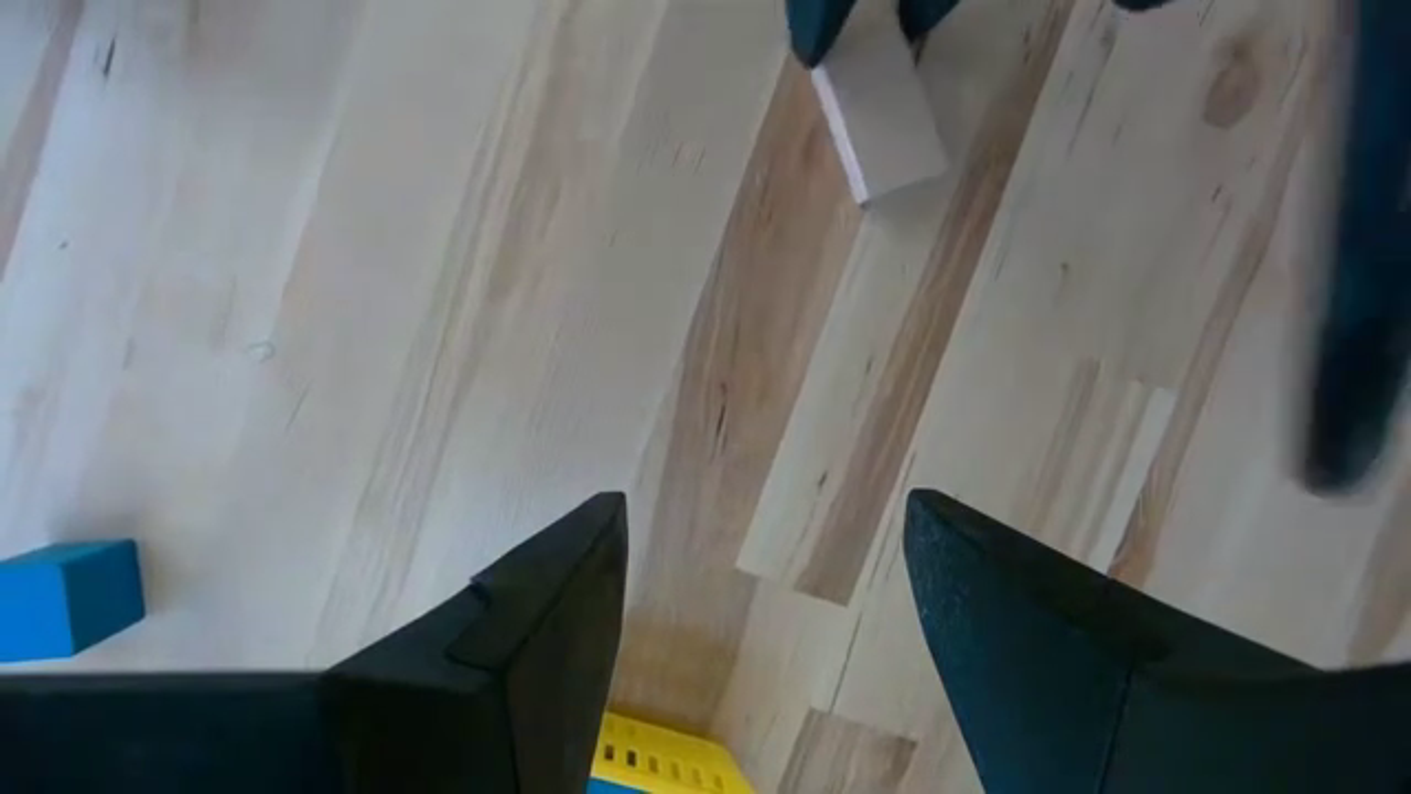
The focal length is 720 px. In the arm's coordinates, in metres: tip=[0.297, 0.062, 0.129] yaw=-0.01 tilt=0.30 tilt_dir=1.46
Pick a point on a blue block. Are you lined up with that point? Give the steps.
Blue block: pixel (71, 585)
Where the gripper would land: (728, 439)
Error right in the picture ≈ -0.209 m
Error up in the picture ≈ -0.042 m
Picture right, in the arm's axes = (cos(yaw), sin(yaw)) = (cos(-0.01), sin(-0.01)) = (1.000, -0.010)
Picture up, in the arm's axes = (-sin(yaw), cos(yaw)) = (0.010, 1.000)
Move = error right · picture right + error up · picture up = -0.209 · (1.000, -0.010) + (-0.042) · (0.010, 1.000) = (-0.209, -0.040) m
Goal = tip + move = (0.297, 0.062) + (-0.209, -0.040) = (0.088, 0.022) m
Distance to move = √((-0.209)² + (-0.040)²) = 0.213 m
Lined up (within 0.02 m)? 0.213 ≥ 0.02, so no
